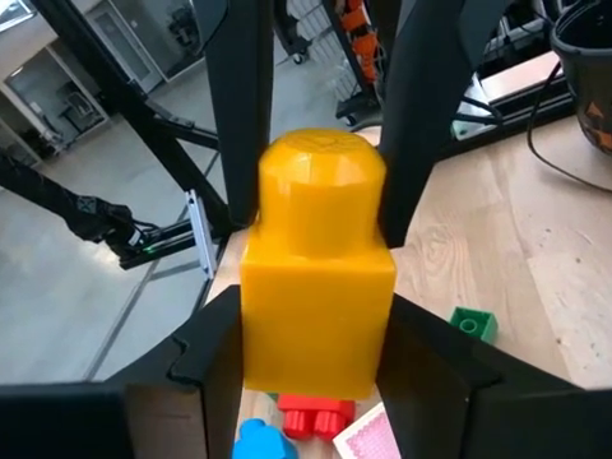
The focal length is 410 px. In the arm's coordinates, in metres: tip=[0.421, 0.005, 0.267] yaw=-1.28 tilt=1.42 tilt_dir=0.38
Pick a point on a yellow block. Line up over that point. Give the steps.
Yellow block: at (318, 268)
Where the gripper would land: (306, 302)
Gap right in the image ≈ 0.010 m
Gap up in the image ≈ -0.016 m, after correcting for the viewing angle (in raw pixels, the point is above the landing spot)
Image right, in the arm's axes = (cos(yaw), sin(yaw)) = (cos(-1.28), sin(-1.28)) = (0.287, -0.958)
Image up, in the arm's axes = (-sin(yaw), cos(yaw)) = (0.958, 0.287)
Move = gap right × image right + gap up × image up = 0.010 × (0.287, -0.958) + (-0.016) × (0.958, 0.287) = (-0.012, -0.014) m
Goal = tip + move = (0.421, 0.005) + (-0.012, -0.014) = (0.409, -0.009) m
Distance to move = √((-0.012)² + (-0.014)²) = 0.018 m
Lined up already (within 0.02 m)? 0.018 < 0.02, so yes
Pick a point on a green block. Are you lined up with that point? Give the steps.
Green block: at (476, 323)
Where the gripper would land: (306, 302)
Gap right in the image ≈ 0.061 m
Gap up in the image ≈ 0.174 m, after correcting for the viewing angle (in raw pixels, the point is below the landing spot)
Image right, in the arm's axes = (cos(yaw), sin(yaw)) = (cos(-1.28), sin(-1.28)) = (0.287, -0.958)
Image up, in the arm's axes = (-sin(yaw), cos(yaw)) = (0.958, 0.287)
Move = gap right × image right + gap up × image up = 0.061 × (0.287, -0.958) + 0.174 × (0.958, 0.287) = (0.184, -0.009) m
Goal = tip + move = (0.421, 0.005) + (0.184, -0.009) = (0.605, -0.004) m
Distance to move = √(0.184² + (-0.009)²) = 0.184 m
Lined up (within 0.02 m)? 0.184 ≥ 0.02, so no
